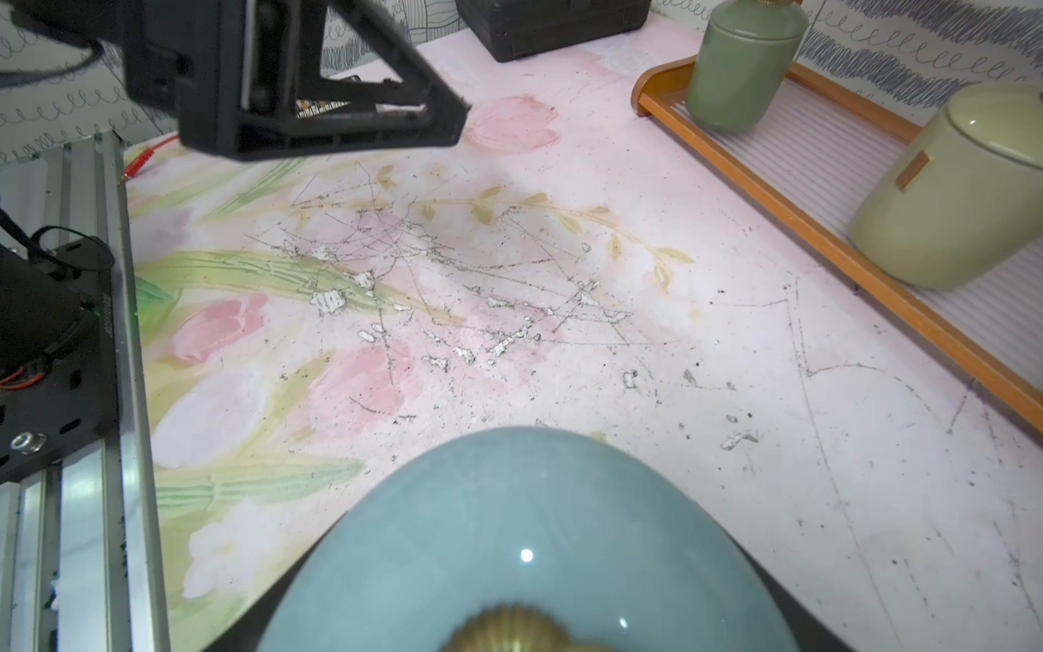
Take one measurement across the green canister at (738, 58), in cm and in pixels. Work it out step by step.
True size ≈ 7.3 cm
Opposite edges: (702, 42), (782, 78)
Size in the image = √((782 - 702)² + (78 - 42)²) = 88 px
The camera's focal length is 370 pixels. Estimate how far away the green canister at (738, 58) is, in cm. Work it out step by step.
Distance from the camera = focal length · true size / size in the image = 370 · 7.3 / 88 = 30.7 cm
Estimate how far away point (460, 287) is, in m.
0.281
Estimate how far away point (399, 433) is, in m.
0.222
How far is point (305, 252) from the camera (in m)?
0.309
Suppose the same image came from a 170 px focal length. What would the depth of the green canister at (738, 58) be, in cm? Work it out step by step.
Distance from the camera = focal length · true size / size in the image = 170 · 7.3 / 88 = 14.1 cm
